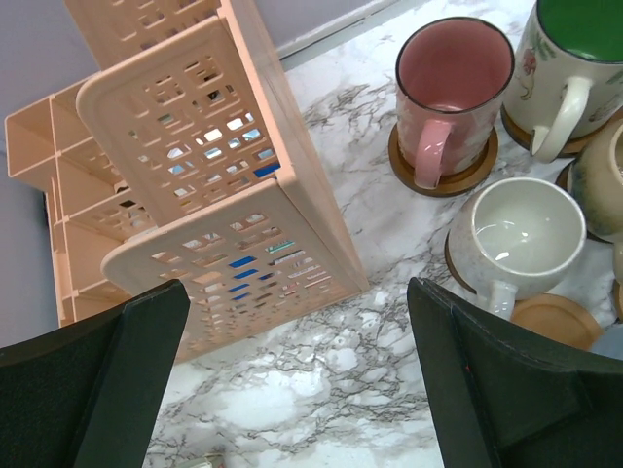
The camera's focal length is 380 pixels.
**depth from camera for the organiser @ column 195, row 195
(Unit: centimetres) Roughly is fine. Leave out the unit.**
27

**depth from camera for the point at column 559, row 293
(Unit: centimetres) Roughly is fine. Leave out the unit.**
34

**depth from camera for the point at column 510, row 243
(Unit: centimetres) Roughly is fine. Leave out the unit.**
35

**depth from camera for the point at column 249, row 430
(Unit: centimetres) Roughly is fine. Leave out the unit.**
37

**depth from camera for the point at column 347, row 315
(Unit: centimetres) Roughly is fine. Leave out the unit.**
38

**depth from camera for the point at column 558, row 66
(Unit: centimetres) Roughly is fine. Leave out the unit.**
29

